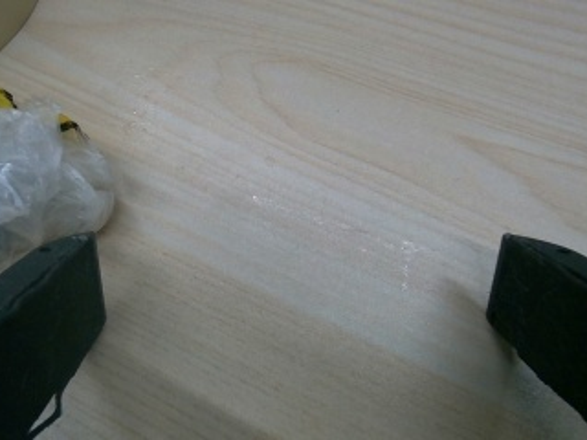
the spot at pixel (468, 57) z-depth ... 14.4 cm
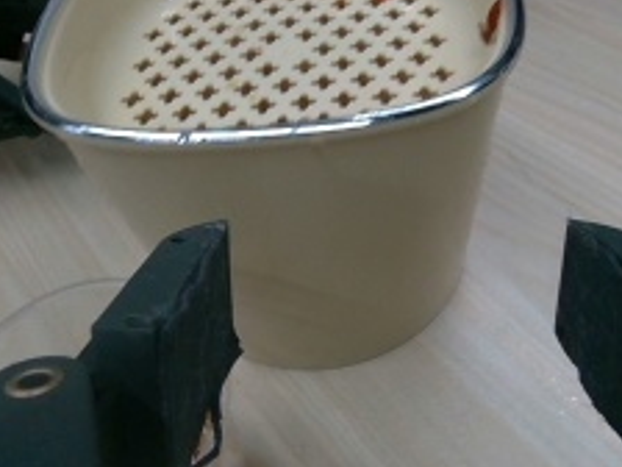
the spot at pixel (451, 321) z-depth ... 25.0 cm
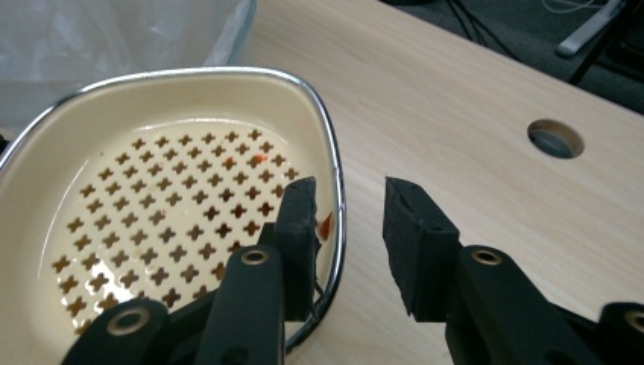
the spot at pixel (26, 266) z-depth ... 12.6 cm
